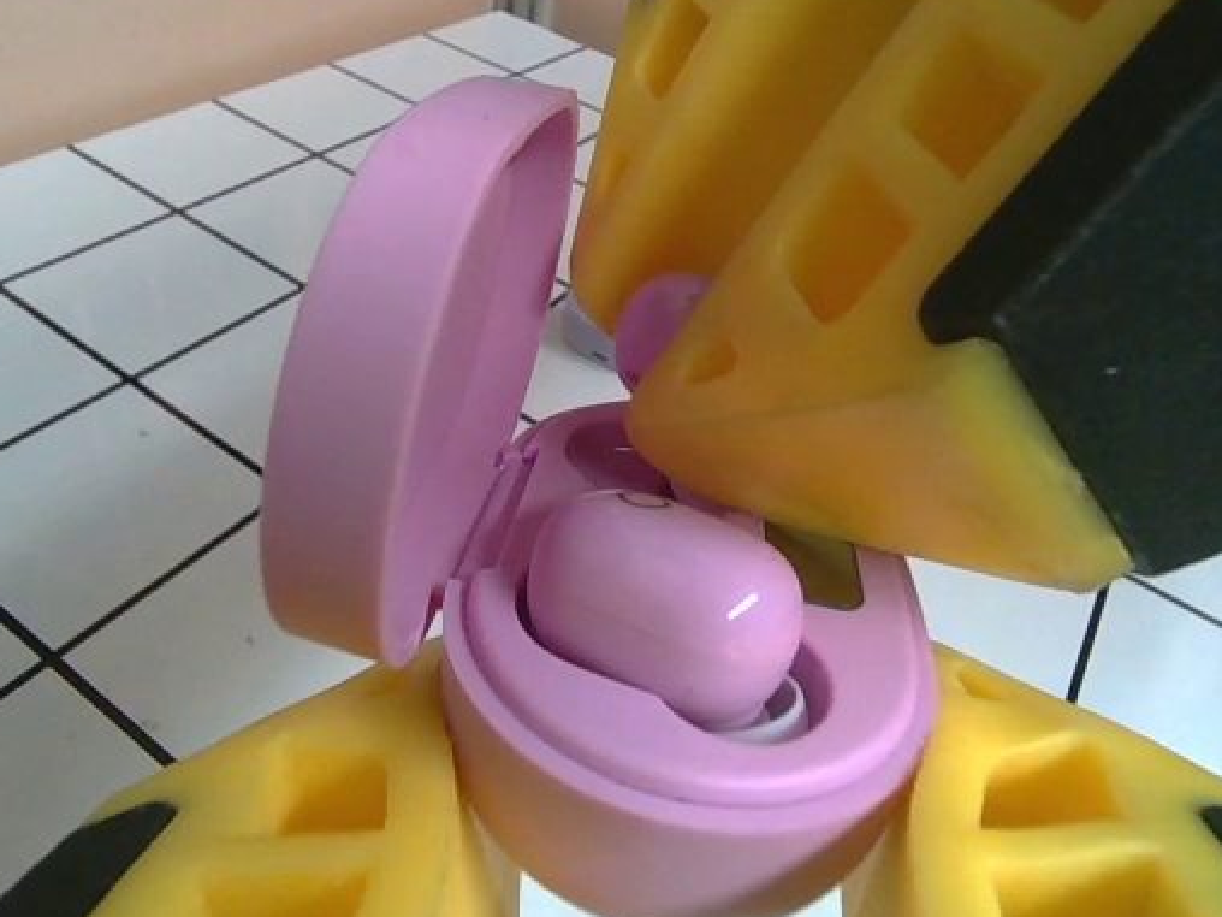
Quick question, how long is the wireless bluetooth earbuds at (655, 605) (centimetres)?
2.1 centimetres
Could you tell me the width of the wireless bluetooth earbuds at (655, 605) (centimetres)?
1.4 centimetres
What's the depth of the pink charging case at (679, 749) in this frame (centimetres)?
6.1 centimetres
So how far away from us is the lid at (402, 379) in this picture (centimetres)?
5.2 centimetres
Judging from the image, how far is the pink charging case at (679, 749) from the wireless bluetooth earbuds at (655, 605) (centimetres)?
0.9 centimetres
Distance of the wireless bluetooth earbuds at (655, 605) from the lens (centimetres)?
6.6 centimetres
